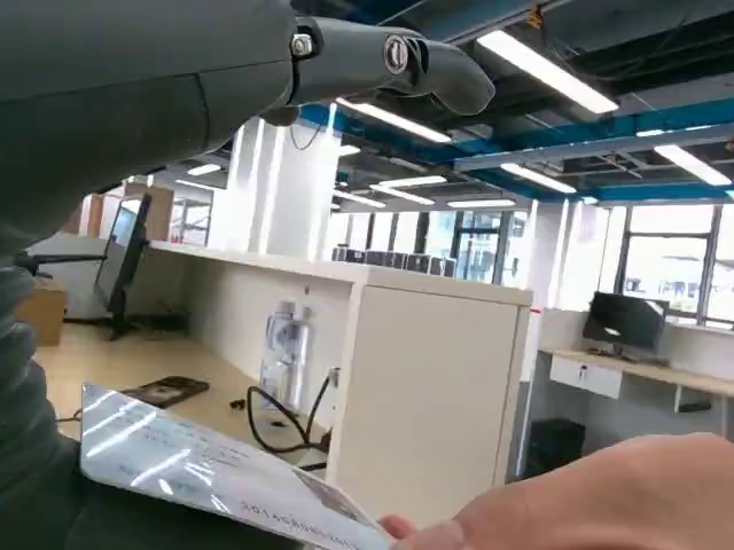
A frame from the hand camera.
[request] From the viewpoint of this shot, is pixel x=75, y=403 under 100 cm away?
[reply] Yes
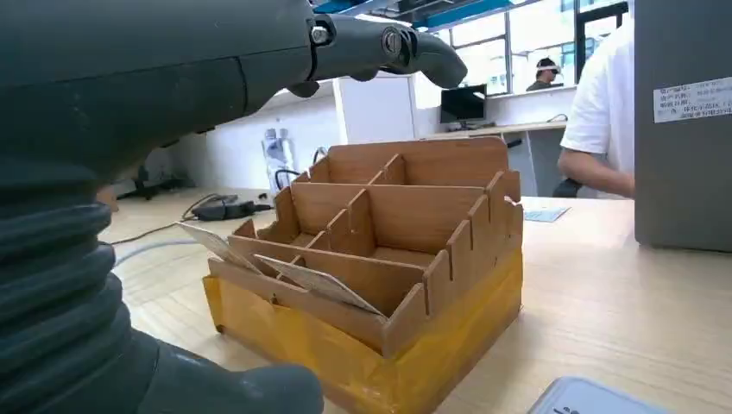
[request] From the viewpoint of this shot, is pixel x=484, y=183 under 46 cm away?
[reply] Yes
